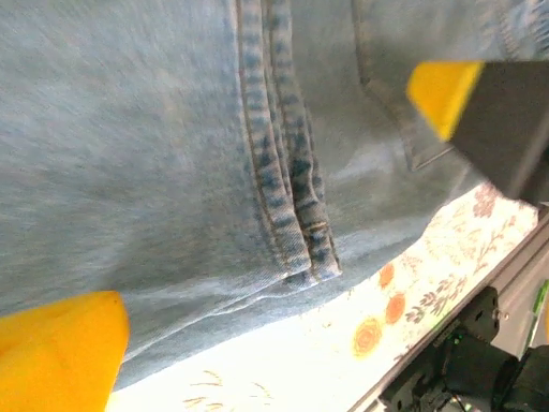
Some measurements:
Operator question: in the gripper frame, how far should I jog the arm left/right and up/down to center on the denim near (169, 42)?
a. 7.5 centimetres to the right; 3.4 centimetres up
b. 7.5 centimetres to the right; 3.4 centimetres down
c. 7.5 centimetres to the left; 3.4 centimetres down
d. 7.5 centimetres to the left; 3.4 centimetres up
d.
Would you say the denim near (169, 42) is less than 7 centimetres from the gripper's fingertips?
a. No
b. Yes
a.
